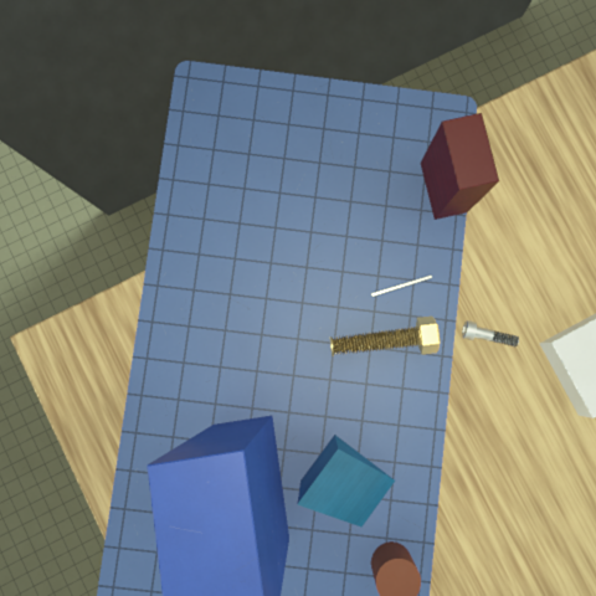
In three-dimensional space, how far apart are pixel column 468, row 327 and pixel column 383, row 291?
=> 0.090m
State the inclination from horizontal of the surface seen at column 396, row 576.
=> 0 deg
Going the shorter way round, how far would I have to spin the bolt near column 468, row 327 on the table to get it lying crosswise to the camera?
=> 14 deg
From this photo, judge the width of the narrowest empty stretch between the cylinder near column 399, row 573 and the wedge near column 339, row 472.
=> 0.024m
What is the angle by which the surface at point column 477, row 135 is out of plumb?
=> 90 deg
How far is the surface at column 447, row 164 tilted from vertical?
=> 1 deg
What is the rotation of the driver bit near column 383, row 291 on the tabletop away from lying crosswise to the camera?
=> 17 deg
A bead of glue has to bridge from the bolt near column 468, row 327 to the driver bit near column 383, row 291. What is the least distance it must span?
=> 0.054m
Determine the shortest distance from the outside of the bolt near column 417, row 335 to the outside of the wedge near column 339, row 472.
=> 0.075m
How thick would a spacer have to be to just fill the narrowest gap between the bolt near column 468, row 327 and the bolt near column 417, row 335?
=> 0.027m
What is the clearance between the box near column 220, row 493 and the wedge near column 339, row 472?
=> 0.018m
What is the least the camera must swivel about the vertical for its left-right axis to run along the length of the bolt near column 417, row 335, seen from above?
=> 6 deg
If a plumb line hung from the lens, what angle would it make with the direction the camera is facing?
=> 6 deg
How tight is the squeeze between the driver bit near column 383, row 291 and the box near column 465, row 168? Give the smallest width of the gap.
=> 0.056m
